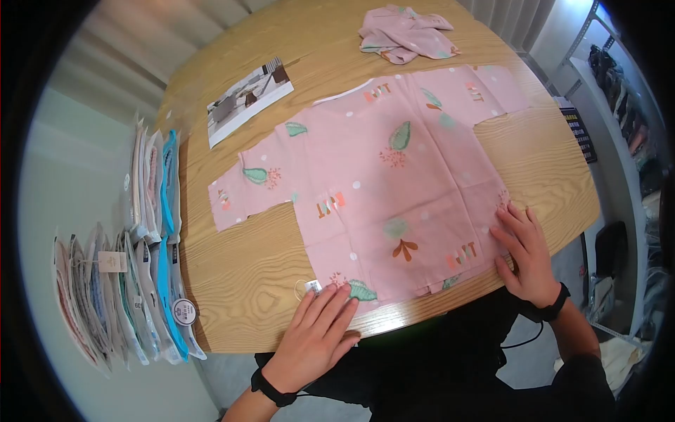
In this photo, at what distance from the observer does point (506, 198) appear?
0.27 meters

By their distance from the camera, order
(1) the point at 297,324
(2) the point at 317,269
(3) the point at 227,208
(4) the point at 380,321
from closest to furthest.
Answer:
(1) the point at 297,324, (4) the point at 380,321, (2) the point at 317,269, (3) the point at 227,208

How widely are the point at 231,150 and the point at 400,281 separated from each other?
41.0 centimetres

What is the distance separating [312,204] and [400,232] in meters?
0.14

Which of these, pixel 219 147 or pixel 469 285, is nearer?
pixel 469 285

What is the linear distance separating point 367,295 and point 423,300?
0.271 ft

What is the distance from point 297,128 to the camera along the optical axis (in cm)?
35.9

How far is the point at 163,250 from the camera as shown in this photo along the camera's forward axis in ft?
1.07

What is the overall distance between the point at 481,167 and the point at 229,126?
51.2cm

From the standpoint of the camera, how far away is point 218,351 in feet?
1.14

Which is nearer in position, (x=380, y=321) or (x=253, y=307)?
(x=380, y=321)

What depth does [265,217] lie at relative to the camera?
1.151 ft

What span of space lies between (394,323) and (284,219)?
23.6cm

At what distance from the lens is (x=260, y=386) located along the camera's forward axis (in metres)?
0.21

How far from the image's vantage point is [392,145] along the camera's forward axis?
0.32 meters

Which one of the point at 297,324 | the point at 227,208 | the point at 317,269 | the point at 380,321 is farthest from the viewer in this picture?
the point at 227,208

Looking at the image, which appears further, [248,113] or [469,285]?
[248,113]

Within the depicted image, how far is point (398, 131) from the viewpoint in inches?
12.61

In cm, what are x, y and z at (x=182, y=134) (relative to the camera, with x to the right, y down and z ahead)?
(-48.7, -25.0, 45.8)

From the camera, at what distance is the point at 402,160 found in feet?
1.03

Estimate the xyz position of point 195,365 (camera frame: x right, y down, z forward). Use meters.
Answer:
(-1.261, 1.204, 1.128)

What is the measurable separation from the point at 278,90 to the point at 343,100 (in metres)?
0.16

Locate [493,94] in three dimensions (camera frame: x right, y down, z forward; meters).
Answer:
(0.276, -0.238, 0.290)
